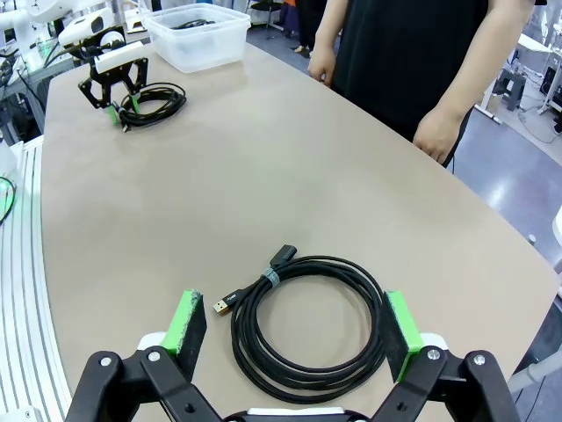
(1) how far away is the spot at pixel (270, 156) from the camera in this shot
Solution: about 47.8 centimeters
(2) Straight-line distance, the spot at pixel (396, 326) to the spot at pixel (235, 134)?
Solution: about 45.9 centimeters
(3) What's the camera's distance to the spot at pixel (235, 134)?
Solution: about 51.3 centimeters
(4) Measure the straight-line distance from the spot at pixel (163, 375) to the spot at pixel (270, 156).
Solution: about 42.3 centimeters
(5) From the camera's point of view, is the spot at pixel (381, 155) more than 90 centimeters away? (yes/no)
Solution: no
(6) Give me the range from the camera to the spot at pixel (396, 326).
Solution: about 10.8 centimeters
(7) Please report the distance between the lens and the spot at pixel (264, 75).
Solution: about 68.0 centimeters
(8) Find the distance between the spot at pixel (97, 121) and the camera.
Solution: about 54.8 centimeters
